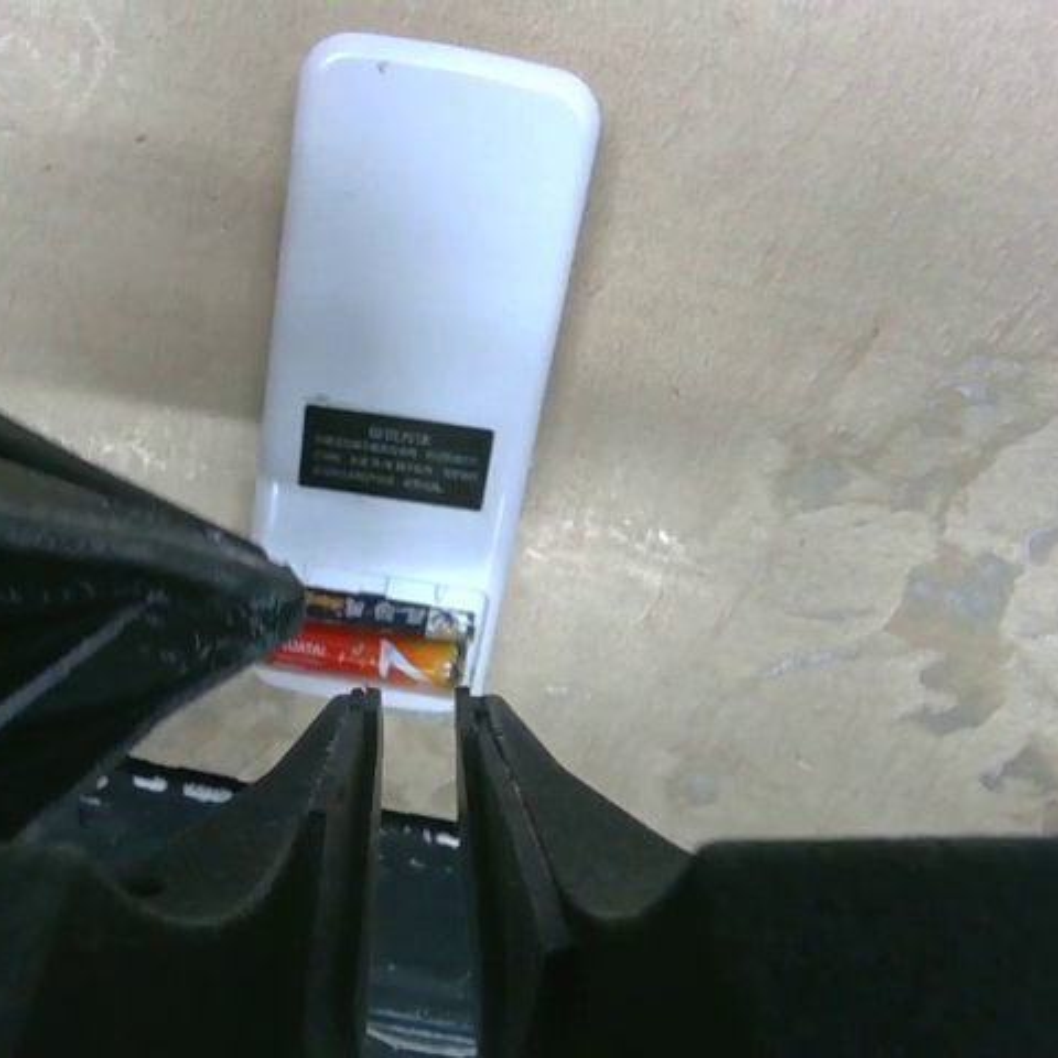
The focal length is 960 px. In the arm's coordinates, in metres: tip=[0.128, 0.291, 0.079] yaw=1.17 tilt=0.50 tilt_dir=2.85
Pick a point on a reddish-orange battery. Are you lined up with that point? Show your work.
Reddish-orange battery: at (391, 660)
Going straight down, the gripper lands at: (437, 587)
Offset right in the image ≈ -0.011 m
Offset up in the image ≈ -0.019 m
Image right, in the arm's axes = (cos(yaw), sin(yaw)) = (cos(1.17), sin(1.17)) = (0.390, 0.921)
Image up, in the arm's axes = (-sin(yaw), cos(yaw)) = (-0.921, 0.390)
Move = offset right × image right + offset up × image up = -0.011 × (0.390, 0.921) + (-0.019) × (-0.921, 0.390) = (0.013, -0.018) m
New position = tip + move = (0.128, 0.291) + (0.013, -0.018) = (0.141, 0.273) m
Distance to move = √(0.013² + (-0.018)²) = 0.022 m
Lined up (within 0.02 m)? 0.022 ≥ 0.02, so no
